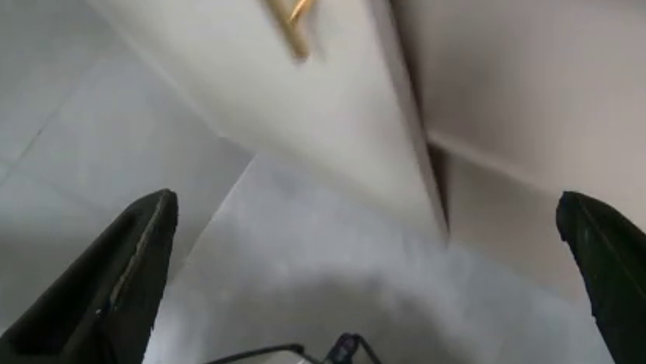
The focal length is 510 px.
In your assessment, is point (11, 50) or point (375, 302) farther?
point (375, 302)

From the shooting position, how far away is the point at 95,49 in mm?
661

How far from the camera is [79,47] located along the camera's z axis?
64.5 cm

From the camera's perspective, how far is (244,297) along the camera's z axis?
892 millimetres

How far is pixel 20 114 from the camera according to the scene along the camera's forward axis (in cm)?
61.6

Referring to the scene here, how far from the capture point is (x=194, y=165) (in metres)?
0.884

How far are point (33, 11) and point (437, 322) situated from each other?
0.680 m

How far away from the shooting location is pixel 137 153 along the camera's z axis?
0.776 meters

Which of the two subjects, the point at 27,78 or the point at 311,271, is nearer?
the point at 27,78

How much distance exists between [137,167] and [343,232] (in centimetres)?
35.3

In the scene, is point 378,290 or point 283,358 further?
point 378,290

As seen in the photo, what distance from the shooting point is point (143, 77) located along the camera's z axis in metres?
0.736

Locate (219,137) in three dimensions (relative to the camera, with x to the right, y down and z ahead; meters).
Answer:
(-0.181, -0.077, 0.902)

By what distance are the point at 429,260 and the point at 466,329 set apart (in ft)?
0.404

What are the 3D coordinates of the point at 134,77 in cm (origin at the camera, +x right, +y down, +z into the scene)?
(-26.2, -14.5, 72.2)

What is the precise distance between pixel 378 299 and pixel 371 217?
145mm

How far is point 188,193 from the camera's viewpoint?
0.896 m

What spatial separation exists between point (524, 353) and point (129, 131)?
666mm

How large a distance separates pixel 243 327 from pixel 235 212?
216mm

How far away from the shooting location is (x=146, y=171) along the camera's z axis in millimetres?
804

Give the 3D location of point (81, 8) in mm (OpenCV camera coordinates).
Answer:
(-289, -207, 626)
